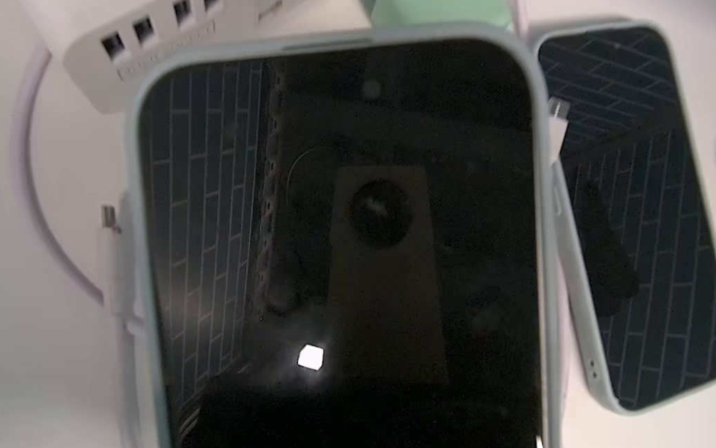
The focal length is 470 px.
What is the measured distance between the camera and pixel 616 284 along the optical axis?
0.613 ft

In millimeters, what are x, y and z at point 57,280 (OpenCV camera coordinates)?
(-98, 18, 153)

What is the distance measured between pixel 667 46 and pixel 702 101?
37mm

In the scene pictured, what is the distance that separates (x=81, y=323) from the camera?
15.3cm

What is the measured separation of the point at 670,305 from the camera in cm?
19.1

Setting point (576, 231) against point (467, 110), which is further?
point (576, 231)

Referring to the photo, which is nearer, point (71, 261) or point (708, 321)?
point (71, 261)

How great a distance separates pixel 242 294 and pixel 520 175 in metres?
0.049

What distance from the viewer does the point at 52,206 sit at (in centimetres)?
15.6

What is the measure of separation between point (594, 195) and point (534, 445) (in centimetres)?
13.9

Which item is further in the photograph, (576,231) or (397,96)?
(576,231)

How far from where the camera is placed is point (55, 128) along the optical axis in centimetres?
16.0

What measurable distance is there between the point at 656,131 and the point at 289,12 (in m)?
0.159

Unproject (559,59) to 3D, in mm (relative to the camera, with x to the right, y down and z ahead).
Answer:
(83, -63, 195)

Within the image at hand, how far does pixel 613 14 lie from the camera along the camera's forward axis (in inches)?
8.55

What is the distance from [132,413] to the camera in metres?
0.153

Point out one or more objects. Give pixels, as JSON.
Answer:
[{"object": "phone", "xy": [336, 277]}, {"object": "white charging cable", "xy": [115, 268]}]

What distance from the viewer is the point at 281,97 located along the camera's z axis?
3.05 inches
